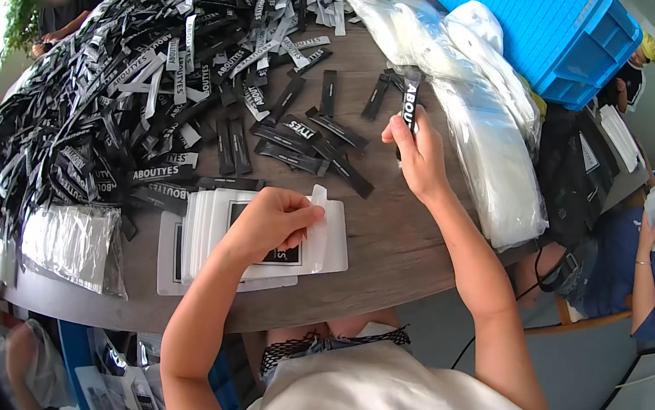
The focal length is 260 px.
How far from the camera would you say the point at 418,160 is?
0.278 metres

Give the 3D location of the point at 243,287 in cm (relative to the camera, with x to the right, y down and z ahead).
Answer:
(-11.0, 10.7, 31.7)

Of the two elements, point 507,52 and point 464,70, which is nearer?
point 464,70

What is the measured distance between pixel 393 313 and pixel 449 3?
961mm

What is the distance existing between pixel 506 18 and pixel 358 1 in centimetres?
39.7

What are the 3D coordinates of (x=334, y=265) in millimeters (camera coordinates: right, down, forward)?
(8, 79, 335)

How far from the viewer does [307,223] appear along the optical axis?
0.305 m

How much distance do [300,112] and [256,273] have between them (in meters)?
0.266

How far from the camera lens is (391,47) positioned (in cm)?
47.8

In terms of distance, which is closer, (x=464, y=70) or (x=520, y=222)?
(x=520, y=222)

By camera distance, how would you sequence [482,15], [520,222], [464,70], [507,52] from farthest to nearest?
[507,52] > [482,15] > [464,70] > [520,222]

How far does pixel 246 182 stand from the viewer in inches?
14.60

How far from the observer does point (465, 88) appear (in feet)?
1.166

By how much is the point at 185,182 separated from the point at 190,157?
4.3 centimetres

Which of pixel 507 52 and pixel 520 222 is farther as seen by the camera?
pixel 507 52

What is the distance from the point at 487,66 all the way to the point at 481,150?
0.728 ft

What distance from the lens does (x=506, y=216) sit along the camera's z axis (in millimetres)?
301

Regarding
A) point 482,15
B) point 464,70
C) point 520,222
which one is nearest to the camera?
point 520,222

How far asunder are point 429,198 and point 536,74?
0.480 meters

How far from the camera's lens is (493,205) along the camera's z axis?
0.304 metres

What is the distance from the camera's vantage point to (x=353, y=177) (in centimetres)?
38.0

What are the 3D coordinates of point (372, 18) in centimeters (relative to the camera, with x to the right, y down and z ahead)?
(9.3, -42.7, 48.9)

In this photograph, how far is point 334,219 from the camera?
356 mm
